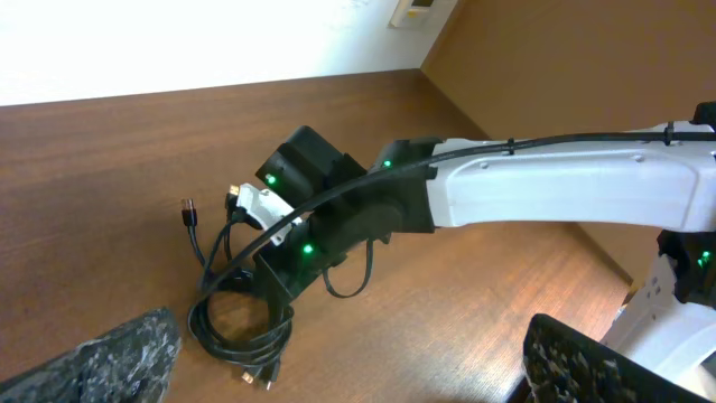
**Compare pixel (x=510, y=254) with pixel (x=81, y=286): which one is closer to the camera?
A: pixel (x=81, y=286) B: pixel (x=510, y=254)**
A: pixel (x=81, y=286)

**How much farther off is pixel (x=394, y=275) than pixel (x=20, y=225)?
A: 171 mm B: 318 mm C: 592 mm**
A: 171 mm

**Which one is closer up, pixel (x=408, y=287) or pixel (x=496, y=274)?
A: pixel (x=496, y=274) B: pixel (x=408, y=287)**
B: pixel (x=408, y=287)

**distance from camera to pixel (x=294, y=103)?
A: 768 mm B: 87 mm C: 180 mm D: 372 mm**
A: 768 mm

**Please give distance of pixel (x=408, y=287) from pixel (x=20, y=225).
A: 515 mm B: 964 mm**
A: 515 mm

